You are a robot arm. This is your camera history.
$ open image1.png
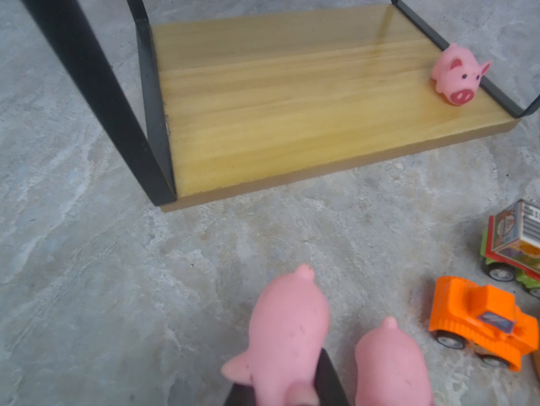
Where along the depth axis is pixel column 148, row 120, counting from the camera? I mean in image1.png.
Approx. 193 mm

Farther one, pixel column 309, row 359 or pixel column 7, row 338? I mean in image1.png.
Pixel column 7, row 338

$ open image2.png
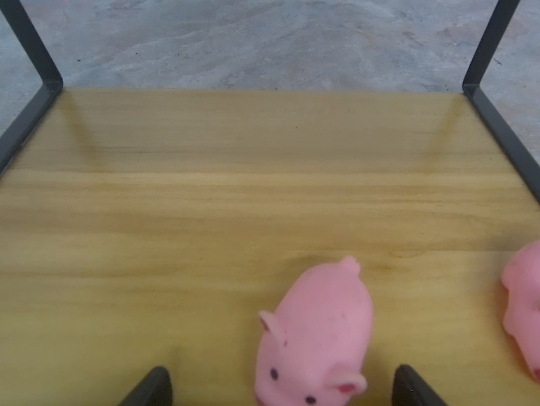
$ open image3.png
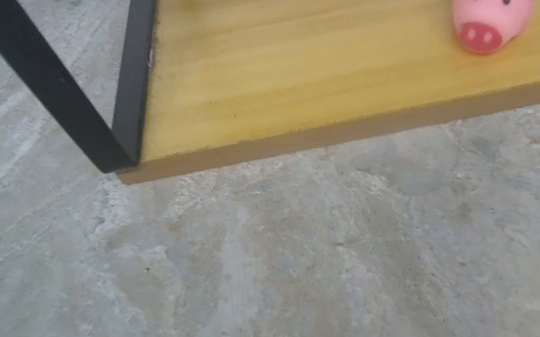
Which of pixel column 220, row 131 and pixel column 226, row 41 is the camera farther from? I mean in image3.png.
Pixel column 226, row 41

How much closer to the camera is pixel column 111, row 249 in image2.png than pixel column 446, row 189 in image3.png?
21 mm

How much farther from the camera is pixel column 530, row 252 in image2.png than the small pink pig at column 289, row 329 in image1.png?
27 mm

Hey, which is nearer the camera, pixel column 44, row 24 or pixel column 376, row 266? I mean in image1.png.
Pixel column 44, row 24

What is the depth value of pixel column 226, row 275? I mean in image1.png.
Approx. 150 mm

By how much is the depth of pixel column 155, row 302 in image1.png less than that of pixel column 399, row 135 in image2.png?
37 mm

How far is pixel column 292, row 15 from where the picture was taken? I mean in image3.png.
Approx. 214 mm

